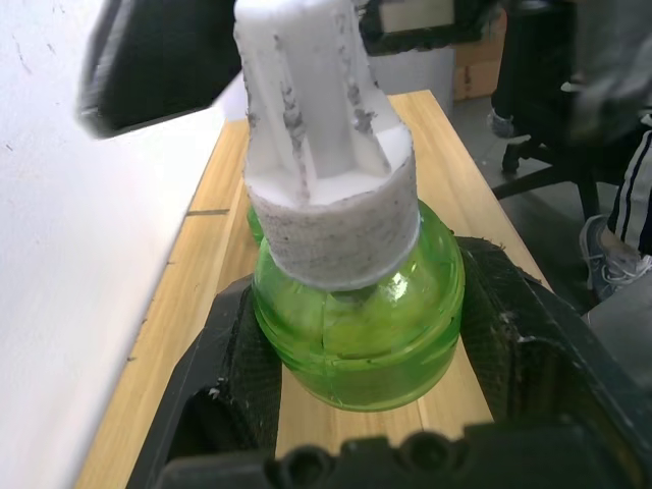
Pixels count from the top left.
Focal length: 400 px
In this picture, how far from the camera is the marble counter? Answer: not in view
Which is closer: pixel [115, 464], pixel [281, 340]? Answer: pixel [281, 340]
Distance from camera to the white cap: does it exceed 100 mm? Write 1 for yes and 0 for no. Answer: 0
